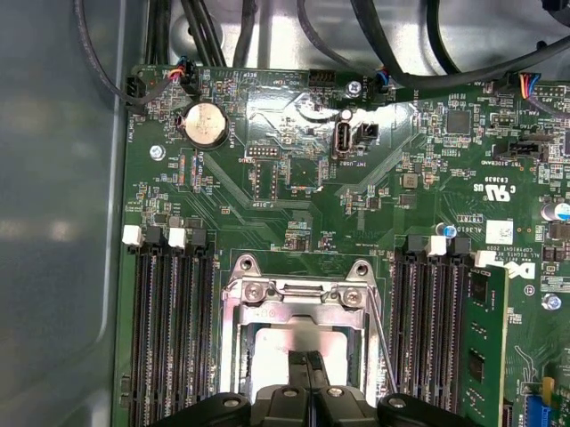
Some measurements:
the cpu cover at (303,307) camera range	16.4 centimeters.
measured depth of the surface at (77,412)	14.9 centimeters.
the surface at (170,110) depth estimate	17.3 centimeters.
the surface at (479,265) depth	15.2 centimeters.
